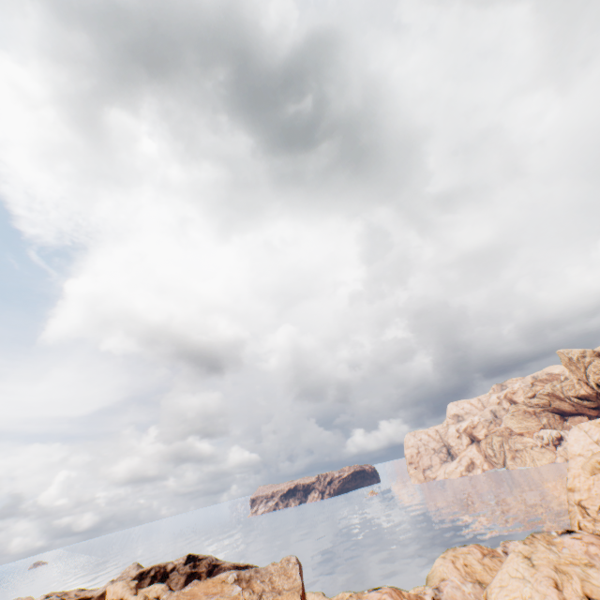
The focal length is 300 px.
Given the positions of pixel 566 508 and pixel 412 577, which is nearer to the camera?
pixel 412 577

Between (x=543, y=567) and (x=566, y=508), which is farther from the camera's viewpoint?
(x=566, y=508)

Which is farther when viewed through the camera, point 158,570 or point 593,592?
point 158,570

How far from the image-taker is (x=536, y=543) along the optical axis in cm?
2228

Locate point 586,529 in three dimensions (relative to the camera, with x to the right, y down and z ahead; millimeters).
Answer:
(54507, 43623, 57094)

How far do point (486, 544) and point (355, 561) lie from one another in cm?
3205

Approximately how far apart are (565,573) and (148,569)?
97.3m

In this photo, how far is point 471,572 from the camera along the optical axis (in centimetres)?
3900

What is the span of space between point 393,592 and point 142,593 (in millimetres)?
67874

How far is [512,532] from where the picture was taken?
72438 mm

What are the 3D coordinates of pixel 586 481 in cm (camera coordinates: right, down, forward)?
(5985, 3791, 6269)

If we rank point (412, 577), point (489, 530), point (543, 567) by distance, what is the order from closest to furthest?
point (543, 567), point (412, 577), point (489, 530)

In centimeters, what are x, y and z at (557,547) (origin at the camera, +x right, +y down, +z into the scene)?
(1836, 1769, 2141)

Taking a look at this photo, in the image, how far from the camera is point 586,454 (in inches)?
2537

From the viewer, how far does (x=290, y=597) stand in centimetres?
5209

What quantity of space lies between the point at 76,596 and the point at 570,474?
391 ft

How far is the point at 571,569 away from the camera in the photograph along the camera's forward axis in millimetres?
19547

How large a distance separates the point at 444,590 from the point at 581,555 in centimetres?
1332

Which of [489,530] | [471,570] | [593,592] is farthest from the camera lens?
[489,530]

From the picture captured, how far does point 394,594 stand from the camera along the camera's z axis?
26453mm

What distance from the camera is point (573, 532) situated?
22.6 meters

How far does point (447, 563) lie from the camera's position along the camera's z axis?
4062cm

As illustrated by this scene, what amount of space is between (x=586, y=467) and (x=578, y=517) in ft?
32.6
